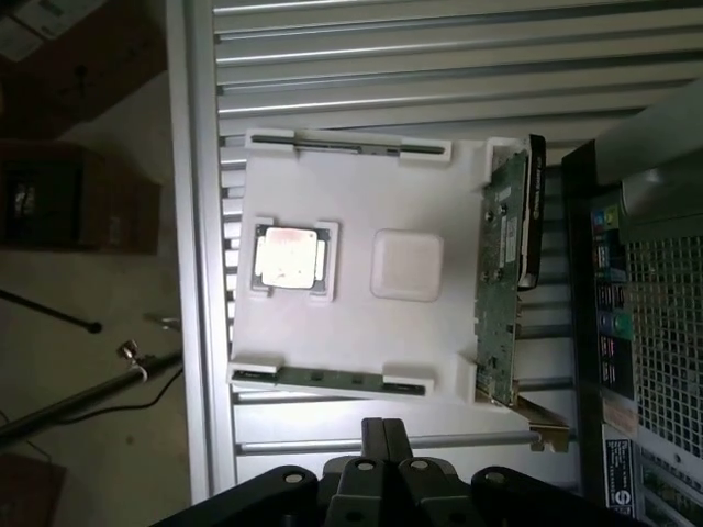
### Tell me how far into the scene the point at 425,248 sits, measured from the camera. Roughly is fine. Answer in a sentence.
In camera coordinates, the point at 425,248 has a depth of 18 cm.

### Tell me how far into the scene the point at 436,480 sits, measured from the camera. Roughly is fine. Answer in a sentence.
In camera coordinates, the point at 436,480 has a depth of 10 cm.

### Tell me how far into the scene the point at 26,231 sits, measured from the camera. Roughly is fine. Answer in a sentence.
In camera coordinates, the point at 26,231 has a depth of 98 cm.

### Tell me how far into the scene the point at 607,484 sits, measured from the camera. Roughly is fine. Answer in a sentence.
In camera coordinates, the point at 607,484 has a depth of 30 cm.

